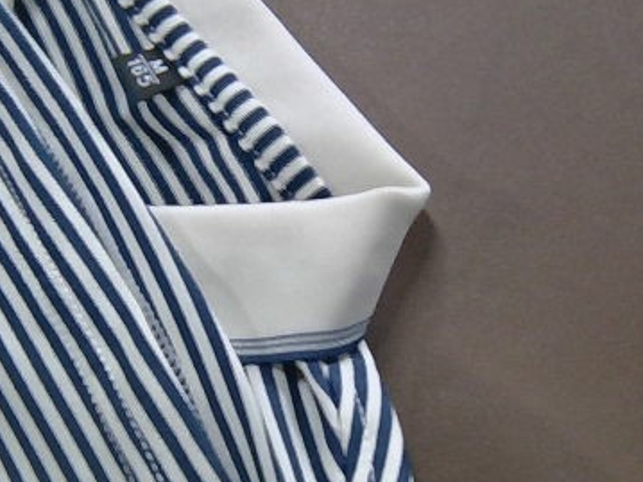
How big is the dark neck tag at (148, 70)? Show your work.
True size ≈ 1.3 cm
Opposite edges: (122, 82), (166, 63)
Size in the image = √((166 - 122)² + (82 - 63)²) = 48 px
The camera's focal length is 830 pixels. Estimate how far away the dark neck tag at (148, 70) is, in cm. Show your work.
Depth = focal length × true size / size in the image = 830 × 1.3 / 48 = 22.5 cm
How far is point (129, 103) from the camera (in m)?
0.22
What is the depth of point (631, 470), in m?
0.20
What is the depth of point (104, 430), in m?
0.20
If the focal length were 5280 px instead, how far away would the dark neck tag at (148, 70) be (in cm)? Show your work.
Depth = focal length × true size / size in the image = 5280 × 1.3 / 48 = 143.0 cm
